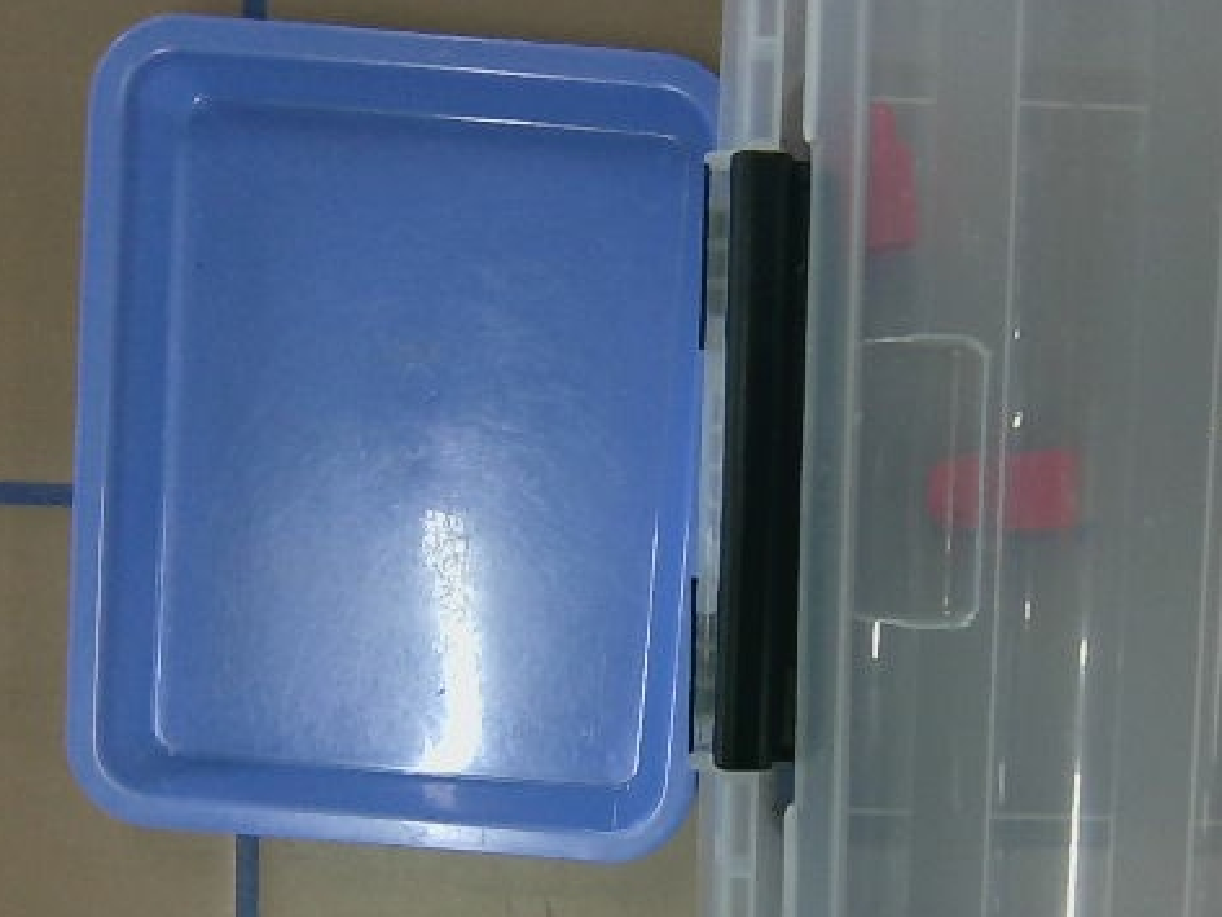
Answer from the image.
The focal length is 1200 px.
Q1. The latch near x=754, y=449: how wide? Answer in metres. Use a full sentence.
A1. Side to side, the width of the latch near x=754, y=449 is about 0.028 metres.

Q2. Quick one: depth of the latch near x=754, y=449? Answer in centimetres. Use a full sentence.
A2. Relative to the camera, the latch near x=754, y=449 sits at a depth of 34.0 centimetres.

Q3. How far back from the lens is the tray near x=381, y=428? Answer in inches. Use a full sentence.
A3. In this image, the depth of the tray near x=381, y=428 is roughly 20.2 inches.

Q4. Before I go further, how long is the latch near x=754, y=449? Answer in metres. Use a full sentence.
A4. The maximum extent of the latch near x=754, y=449 is roughly 0.177 metres.

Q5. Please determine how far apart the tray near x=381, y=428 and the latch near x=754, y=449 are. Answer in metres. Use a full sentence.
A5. Taking depth into account, the tray near x=381, y=428 and the latch near x=754, y=449 are 0.231 metres apart.

